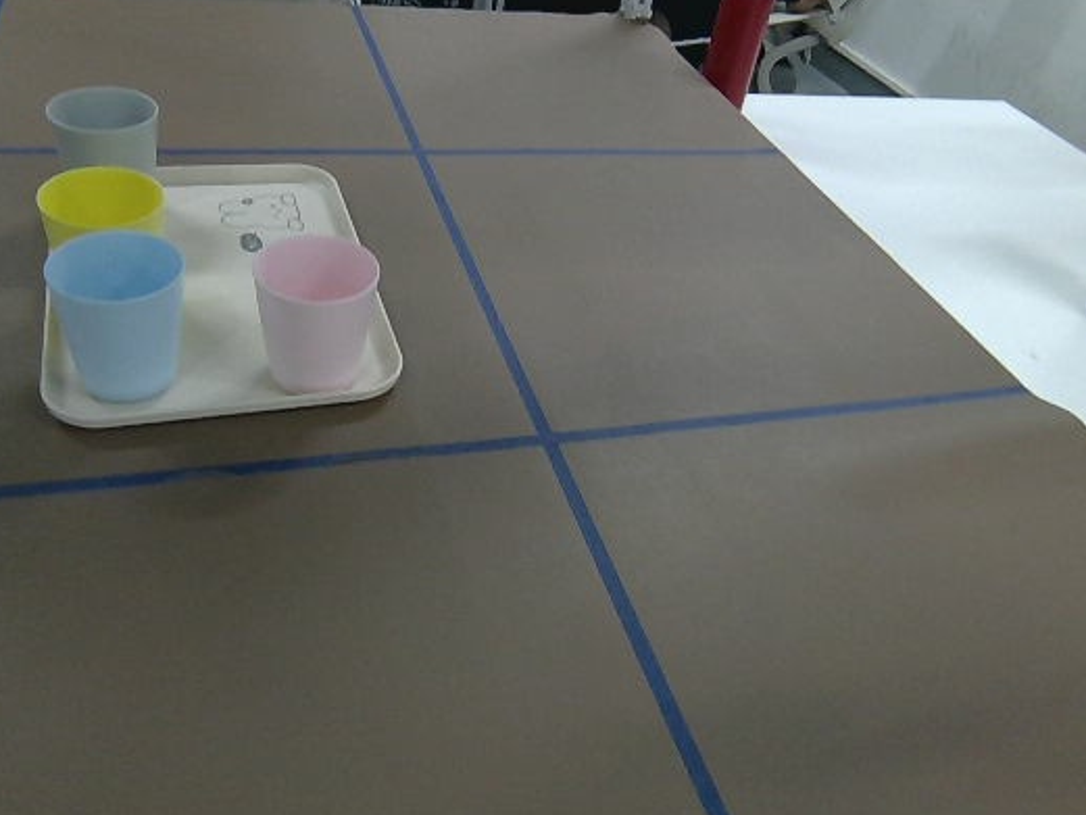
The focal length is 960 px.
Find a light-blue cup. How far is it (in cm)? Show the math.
Pixel: (113, 282)
Opposite edges: (114, 232), (114, 401)
Span in the image = 401 − 232 = 169 px
Actual span ≈ 10.2 cm
Depth = focal length × actual span / span in the image = 960 × 10.2 / 169 = 57.9 cm
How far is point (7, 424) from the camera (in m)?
0.566
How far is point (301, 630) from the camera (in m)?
0.484
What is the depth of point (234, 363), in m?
0.638
